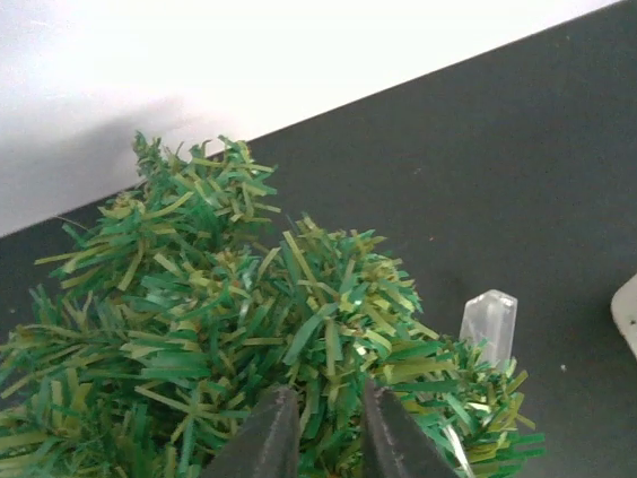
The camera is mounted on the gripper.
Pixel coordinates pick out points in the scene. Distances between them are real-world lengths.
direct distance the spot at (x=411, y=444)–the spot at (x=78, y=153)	9.0 inches
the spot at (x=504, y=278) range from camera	11.5 inches
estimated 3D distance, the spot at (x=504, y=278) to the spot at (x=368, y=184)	4.3 inches
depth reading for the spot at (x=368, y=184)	11.8 inches
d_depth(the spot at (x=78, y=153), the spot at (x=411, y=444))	6.5 inches
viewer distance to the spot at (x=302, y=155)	11.8 inches
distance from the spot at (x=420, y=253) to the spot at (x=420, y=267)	0.4 inches
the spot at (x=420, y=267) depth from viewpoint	11.1 inches
